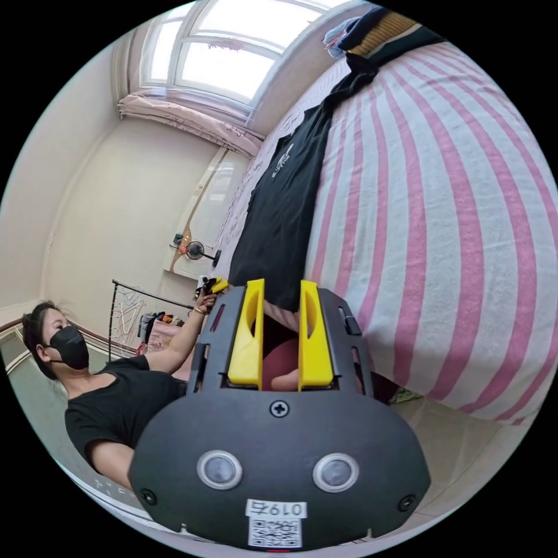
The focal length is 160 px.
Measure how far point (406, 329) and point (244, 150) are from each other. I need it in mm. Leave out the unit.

2567

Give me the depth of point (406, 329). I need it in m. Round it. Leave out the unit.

0.09

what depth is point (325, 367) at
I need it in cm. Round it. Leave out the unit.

6

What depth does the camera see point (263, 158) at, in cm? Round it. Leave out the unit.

117

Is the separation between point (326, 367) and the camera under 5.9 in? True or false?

true

